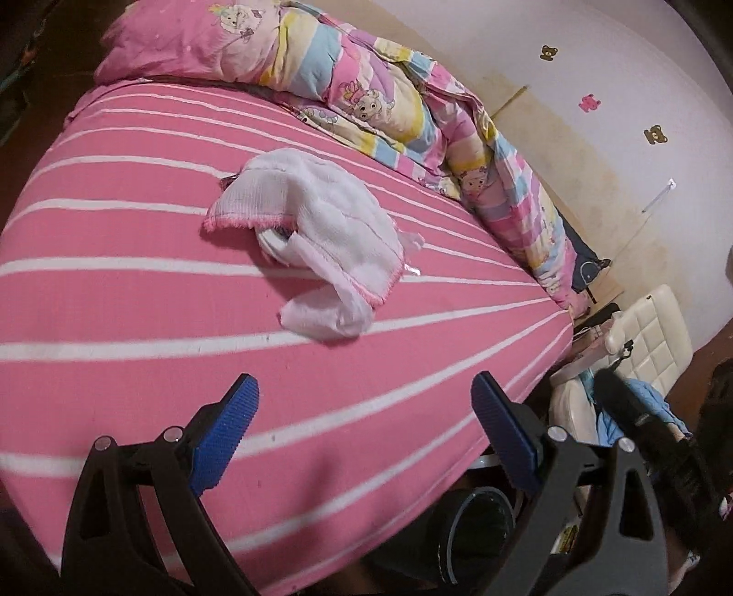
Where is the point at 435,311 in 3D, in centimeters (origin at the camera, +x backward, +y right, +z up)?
(-34.7, 9.0, -1.7)

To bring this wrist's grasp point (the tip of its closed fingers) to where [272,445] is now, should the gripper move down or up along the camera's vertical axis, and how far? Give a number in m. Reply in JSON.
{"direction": "down", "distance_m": 0.057}

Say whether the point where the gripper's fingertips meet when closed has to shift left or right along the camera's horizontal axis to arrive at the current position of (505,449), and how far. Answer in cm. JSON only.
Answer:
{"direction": "right", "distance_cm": 4.9}

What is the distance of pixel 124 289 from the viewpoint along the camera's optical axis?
137 mm

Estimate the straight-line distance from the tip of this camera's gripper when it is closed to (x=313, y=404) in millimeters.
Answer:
75

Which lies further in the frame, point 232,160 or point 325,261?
point 232,160

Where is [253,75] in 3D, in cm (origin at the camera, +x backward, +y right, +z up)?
(-38.0, -21.1, 42.5)

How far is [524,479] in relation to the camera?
6.3 centimetres

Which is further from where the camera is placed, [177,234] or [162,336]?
[177,234]

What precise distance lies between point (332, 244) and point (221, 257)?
3.59 inches

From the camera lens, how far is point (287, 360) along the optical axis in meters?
0.190

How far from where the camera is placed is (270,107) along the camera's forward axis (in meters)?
0.430

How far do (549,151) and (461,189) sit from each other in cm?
133.0

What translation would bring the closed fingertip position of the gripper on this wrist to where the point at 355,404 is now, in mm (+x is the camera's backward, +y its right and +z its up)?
(-74, -7, -46)

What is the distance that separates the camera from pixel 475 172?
70.0 centimetres

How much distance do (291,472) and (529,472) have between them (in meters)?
0.146

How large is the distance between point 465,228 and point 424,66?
460 mm

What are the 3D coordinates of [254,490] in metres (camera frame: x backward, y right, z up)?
(-0.133, -0.067, -0.117)

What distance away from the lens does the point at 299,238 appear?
196mm

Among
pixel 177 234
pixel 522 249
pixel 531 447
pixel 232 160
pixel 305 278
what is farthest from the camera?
pixel 522 249

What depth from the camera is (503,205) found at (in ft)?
2.445

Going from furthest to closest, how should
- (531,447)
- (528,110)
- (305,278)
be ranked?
(528,110) > (305,278) > (531,447)

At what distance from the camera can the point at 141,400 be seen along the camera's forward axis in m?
0.115

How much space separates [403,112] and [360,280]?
1.750 feet

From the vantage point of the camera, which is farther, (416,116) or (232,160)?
(416,116)

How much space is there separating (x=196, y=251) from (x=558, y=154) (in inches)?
81.26

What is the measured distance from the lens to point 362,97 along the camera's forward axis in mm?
483
